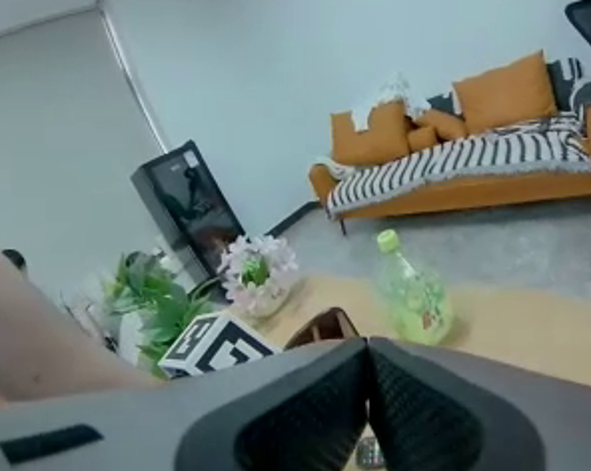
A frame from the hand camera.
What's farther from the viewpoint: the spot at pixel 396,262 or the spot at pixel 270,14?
spot at pixel 270,14
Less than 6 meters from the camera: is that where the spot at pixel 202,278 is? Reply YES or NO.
YES
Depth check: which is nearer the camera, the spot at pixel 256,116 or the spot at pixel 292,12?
spot at pixel 292,12
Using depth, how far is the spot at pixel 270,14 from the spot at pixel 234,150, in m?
1.19
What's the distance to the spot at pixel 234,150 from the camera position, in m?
2.60
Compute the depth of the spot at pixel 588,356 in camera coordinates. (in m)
0.28
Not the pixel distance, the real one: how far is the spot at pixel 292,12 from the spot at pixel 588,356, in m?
2.59
